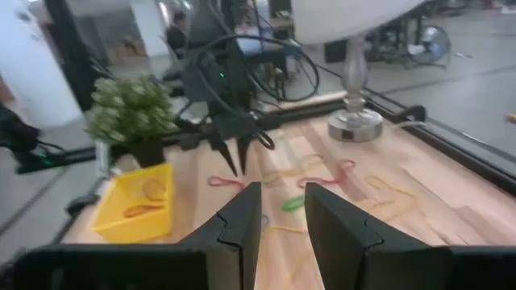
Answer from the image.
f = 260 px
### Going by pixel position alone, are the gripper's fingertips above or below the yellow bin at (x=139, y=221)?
Above.

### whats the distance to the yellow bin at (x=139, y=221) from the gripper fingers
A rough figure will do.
35 cm.

